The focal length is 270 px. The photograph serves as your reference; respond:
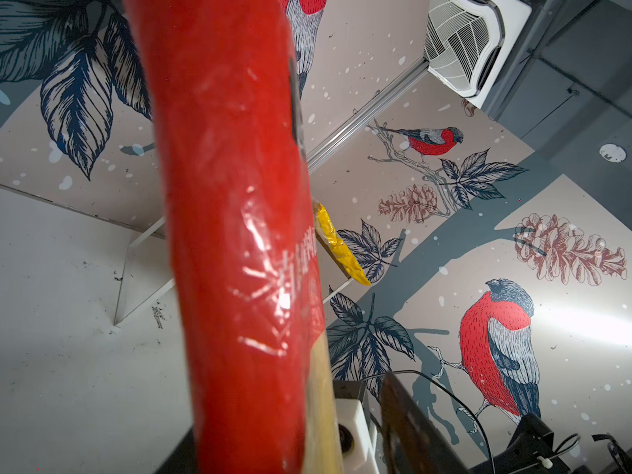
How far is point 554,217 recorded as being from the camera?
27.54 inches

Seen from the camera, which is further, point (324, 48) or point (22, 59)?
point (324, 48)

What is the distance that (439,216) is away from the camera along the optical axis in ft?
2.517

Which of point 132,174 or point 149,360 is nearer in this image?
point 149,360

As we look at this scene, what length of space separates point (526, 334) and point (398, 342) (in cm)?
30.3

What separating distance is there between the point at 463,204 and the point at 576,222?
10.19 inches

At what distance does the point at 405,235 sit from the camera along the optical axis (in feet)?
2.552

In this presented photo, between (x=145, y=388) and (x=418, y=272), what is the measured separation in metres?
0.656

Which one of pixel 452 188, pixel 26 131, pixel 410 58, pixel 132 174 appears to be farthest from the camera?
pixel 410 58

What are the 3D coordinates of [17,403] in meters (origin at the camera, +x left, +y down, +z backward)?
(0.297, 0.154, -0.261)

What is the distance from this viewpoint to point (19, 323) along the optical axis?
30.3 centimetres

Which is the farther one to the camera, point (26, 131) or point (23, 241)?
point (26, 131)

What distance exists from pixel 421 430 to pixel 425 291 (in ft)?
2.389

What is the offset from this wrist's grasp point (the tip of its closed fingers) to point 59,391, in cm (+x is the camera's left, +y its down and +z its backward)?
(28.7, 11.4, -20.3)

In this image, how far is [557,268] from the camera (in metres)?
0.680

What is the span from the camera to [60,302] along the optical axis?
1.181 feet

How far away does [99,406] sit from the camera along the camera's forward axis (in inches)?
12.76

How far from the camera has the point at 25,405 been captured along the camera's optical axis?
0.267 meters

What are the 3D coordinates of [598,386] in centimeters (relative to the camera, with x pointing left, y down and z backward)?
(-64.1, 31.8, -62.6)

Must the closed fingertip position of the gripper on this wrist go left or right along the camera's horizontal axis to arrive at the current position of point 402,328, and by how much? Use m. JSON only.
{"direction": "right", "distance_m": 0.237}

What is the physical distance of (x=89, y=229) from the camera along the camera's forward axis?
488 mm

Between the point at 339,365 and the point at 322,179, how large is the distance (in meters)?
0.532

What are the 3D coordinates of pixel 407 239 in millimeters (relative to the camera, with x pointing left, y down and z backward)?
(-262, 6, -775)

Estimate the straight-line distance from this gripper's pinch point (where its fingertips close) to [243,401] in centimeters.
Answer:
4.6

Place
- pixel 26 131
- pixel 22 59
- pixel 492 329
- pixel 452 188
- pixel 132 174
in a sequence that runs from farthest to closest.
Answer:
pixel 452 188, pixel 492 329, pixel 132 174, pixel 26 131, pixel 22 59

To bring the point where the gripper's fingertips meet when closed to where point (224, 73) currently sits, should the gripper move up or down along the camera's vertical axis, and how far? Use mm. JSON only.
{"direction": "up", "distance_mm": 78}

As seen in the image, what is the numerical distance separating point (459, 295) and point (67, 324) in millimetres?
801
